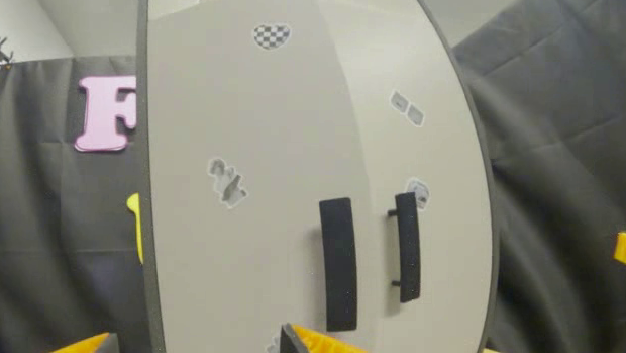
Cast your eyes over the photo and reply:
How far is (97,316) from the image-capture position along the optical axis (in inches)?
25.50

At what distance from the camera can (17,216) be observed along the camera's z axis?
57.3cm

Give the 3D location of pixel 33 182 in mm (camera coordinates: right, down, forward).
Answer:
(-722, 23, 613)

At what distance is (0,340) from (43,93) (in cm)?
87.6

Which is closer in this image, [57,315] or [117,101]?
[57,315]

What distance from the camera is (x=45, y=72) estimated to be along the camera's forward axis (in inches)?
26.62

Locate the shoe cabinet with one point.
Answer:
(311, 208)

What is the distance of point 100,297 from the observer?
66.3 centimetres

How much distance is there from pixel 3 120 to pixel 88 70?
322 mm

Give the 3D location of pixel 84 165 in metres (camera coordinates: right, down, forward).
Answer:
(-0.602, -0.033, 0.701)

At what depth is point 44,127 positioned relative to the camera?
0.656 m

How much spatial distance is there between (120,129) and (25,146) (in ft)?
0.954

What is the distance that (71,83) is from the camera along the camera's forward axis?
0.712 meters

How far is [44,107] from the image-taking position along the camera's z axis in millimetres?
662

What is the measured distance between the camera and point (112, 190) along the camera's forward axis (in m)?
0.731

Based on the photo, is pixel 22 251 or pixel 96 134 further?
pixel 96 134

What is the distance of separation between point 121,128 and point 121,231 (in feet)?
1.097
